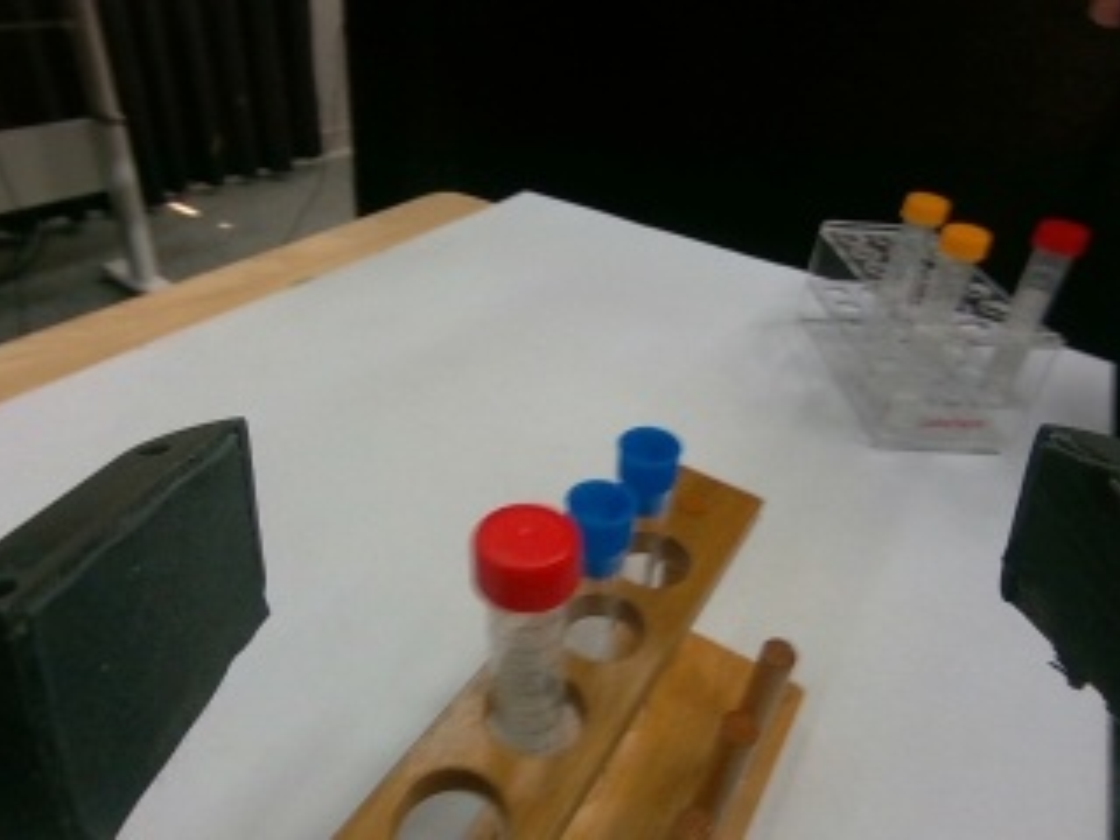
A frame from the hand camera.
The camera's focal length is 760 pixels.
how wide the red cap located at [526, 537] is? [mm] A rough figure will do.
20
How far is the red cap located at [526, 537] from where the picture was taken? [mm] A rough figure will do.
146
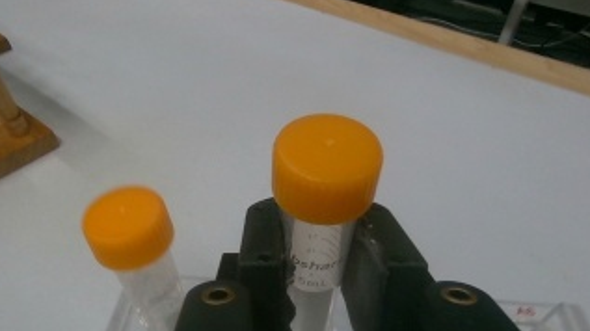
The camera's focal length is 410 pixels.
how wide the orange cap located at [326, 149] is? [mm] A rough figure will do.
16
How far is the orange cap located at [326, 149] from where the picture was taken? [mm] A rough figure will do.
63
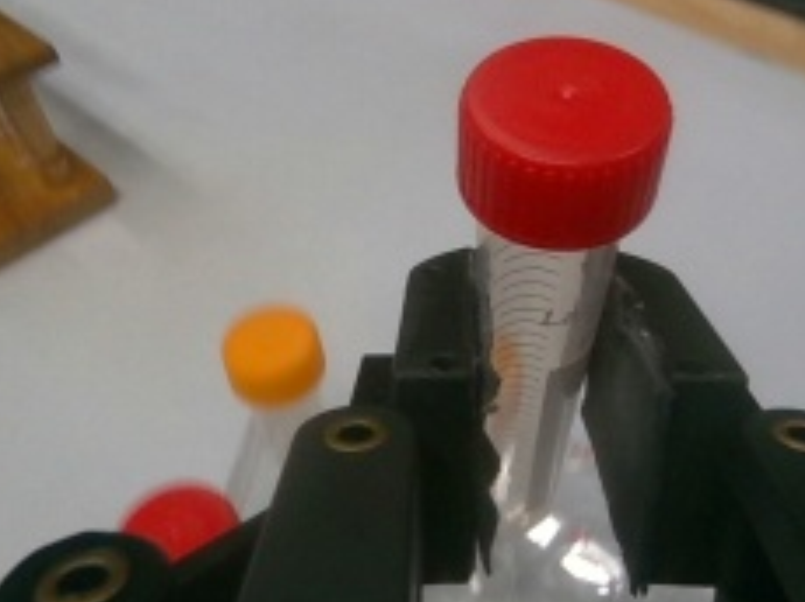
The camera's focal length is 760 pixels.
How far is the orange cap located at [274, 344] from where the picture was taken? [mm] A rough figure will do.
161
